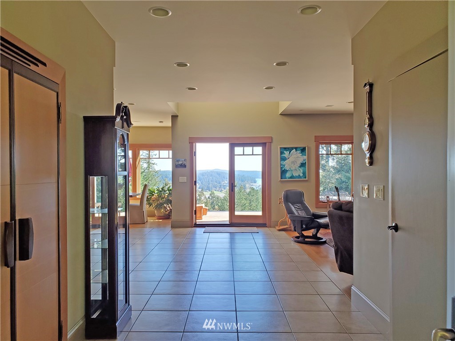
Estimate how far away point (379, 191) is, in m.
2.964
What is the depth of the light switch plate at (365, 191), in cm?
328.0
